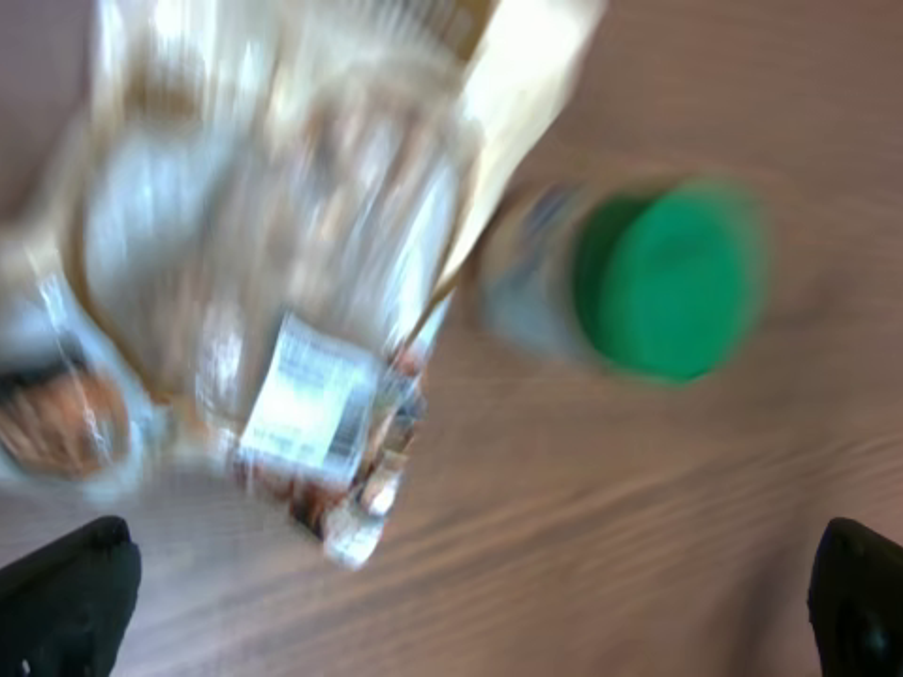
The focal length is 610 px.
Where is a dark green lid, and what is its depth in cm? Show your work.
Pixel: (666, 256)
Edge pixels: (667, 190), (667, 378)
Size in pixels = 378 − 190 = 188 px
Physical size ≈ 6.0 cm
Distance = focal length × physical size ÷ size in pixels = 610 × 6.0 ÷ 188 = 19.5 cm
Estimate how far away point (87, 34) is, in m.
0.17
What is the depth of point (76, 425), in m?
0.16
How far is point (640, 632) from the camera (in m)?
0.35
